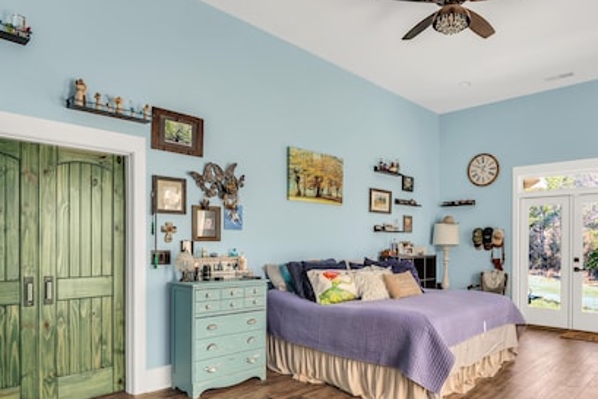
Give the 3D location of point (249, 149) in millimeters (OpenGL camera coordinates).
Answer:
(-463, 476, -4438)

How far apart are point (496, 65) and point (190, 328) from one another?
444 cm

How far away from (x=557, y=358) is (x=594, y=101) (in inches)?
135

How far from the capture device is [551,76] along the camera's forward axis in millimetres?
5208

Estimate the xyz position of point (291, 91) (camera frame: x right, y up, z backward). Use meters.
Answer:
(-0.04, 1.16, -4.86)

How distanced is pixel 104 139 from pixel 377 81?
139 inches

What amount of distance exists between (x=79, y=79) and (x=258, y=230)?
1.90 m

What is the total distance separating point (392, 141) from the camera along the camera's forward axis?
607 centimetres

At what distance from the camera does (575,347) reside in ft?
14.3

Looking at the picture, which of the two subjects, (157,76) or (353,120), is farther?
(353,120)

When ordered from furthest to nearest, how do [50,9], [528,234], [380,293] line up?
[528,234] → [380,293] → [50,9]

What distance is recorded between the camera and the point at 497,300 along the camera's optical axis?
3831 millimetres

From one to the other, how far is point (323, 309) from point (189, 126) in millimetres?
1990

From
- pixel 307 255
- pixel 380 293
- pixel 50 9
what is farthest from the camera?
pixel 307 255

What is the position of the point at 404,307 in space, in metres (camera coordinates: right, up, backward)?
(0.87, -0.89, -3.33)

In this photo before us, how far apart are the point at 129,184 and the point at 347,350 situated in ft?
7.21

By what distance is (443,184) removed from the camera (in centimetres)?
681

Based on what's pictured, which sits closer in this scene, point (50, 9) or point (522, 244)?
point (50, 9)

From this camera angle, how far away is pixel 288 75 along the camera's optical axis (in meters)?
4.85

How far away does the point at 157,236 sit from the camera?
376 centimetres

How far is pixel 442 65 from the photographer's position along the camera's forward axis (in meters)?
5.10

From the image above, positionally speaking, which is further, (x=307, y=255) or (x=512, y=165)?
(x=512, y=165)

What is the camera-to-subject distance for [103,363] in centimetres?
357
